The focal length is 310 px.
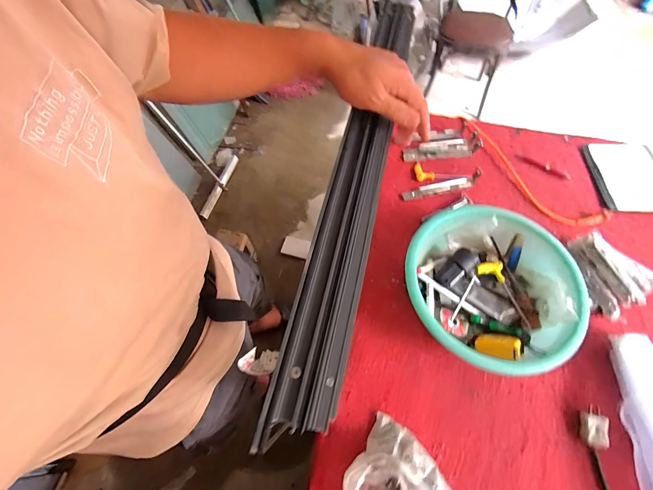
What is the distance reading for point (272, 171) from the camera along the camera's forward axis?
1949 millimetres

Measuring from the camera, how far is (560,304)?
0.554m

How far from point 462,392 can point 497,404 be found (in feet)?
0.212

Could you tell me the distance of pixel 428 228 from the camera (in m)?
0.626

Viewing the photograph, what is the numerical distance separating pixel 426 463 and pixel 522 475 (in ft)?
0.583

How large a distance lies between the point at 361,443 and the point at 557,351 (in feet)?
1.195

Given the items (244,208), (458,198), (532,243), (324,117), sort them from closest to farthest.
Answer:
1. (532,243)
2. (458,198)
3. (244,208)
4. (324,117)

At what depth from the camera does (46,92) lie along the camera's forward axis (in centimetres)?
21.2

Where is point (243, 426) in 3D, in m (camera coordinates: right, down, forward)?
(-0.390, 0.850, 1.446)

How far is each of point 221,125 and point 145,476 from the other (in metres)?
1.971

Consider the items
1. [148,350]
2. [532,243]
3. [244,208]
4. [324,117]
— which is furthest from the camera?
[324,117]

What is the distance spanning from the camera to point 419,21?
205.0 cm

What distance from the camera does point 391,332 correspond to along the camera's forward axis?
2.062 ft

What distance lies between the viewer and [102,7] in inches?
10.17

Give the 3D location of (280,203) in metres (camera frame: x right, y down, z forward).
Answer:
(-0.272, -0.243, 1.807)

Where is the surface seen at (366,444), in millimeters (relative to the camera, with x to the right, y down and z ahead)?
(70, 345, 535)

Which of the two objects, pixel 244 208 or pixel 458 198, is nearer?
pixel 458 198

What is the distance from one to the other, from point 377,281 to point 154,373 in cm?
46.3

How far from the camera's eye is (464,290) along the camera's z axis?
0.634 m

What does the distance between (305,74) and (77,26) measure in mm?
245

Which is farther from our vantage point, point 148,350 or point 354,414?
point 354,414

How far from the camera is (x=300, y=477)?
4.423 feet

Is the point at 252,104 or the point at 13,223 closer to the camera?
the point at 13,223
